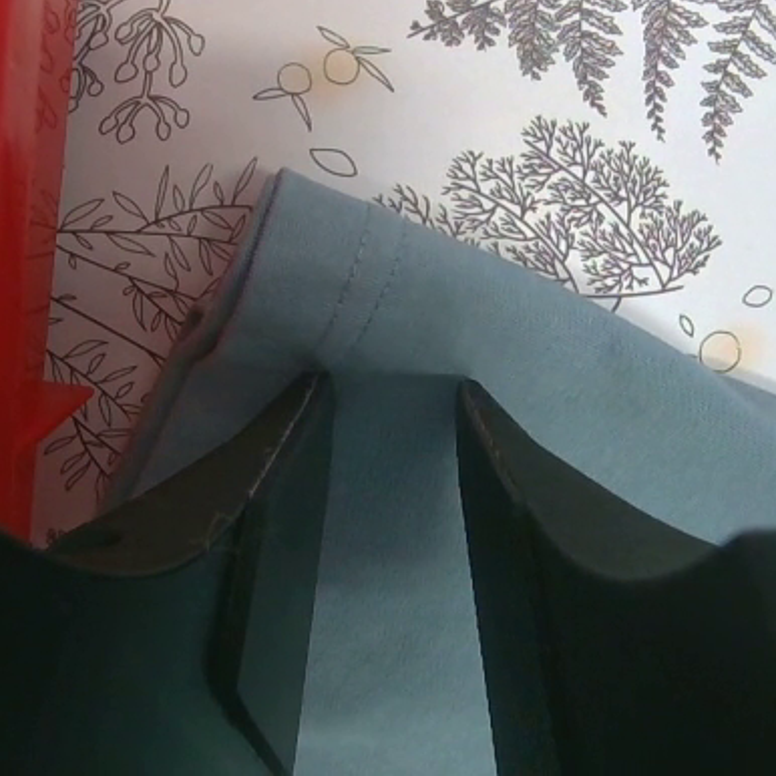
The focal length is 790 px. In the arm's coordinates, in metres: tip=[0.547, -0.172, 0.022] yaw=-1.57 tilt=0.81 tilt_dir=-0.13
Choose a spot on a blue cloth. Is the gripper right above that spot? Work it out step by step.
Blue cloth: at (344, 288)
Going straight down, the gripper lands at: (387, 396)
Gap right in the image ≈ -0.008 m
Gap up in the image ≈ 0.021 m
Image right, in the arm's axes = (cos(yaw), sin(yaw)) = (cos(-1.57), sin(-1.57)) = (0.001, -1.000)
Image up, in the arm's axes = (-sin(yaw), cos(yaw)) = (1.000, 0.001)
Move = gap right × image right + gap up × image up = -0.008 × (0.001, -1.000) + 0.021 × (1.000, 0.001) = (0.021, 0.008) m
Goal = tip + move = (0.547, -0.172) + (0.021, 0.008) = (0.568, -0.164) m
Length of the move = √(0.021² + 0.008²) = 0.022 m
Lined up (within 0.02 m)? 0.022 ≥ 0.02, so no
